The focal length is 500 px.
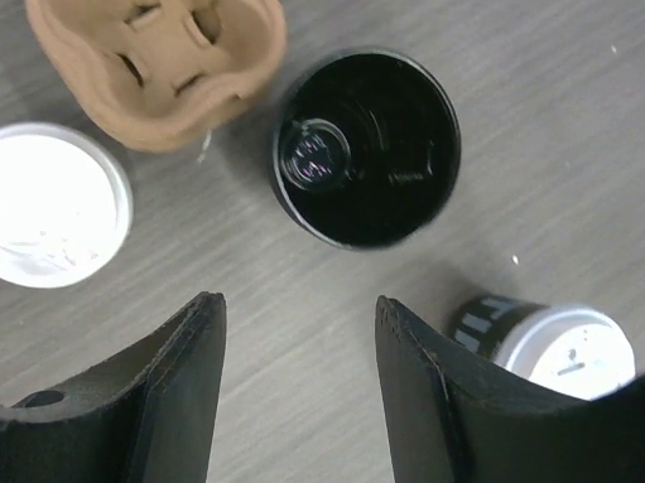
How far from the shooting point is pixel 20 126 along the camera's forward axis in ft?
0.829

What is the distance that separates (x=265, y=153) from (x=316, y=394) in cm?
17.0

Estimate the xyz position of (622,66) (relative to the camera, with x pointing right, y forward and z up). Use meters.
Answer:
(0.228, 0.379, 0.133)

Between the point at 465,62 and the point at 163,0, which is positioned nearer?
the point at 163,0

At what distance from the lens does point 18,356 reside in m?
0.295

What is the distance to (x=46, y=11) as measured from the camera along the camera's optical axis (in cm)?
21.4

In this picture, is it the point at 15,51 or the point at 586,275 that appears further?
the point at 586,275

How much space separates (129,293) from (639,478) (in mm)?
306

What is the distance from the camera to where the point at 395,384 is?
116 mm

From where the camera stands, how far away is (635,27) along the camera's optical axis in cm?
37.7

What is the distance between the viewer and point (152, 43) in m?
0.264

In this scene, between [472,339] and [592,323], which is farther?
[472,339]

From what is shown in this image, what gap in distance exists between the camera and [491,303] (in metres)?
0.335

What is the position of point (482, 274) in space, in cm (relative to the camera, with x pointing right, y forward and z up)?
(11.9, 37.2, -2.5)

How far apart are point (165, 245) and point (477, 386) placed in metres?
0.261

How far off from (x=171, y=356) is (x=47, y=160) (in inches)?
8.21

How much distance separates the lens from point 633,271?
408mm
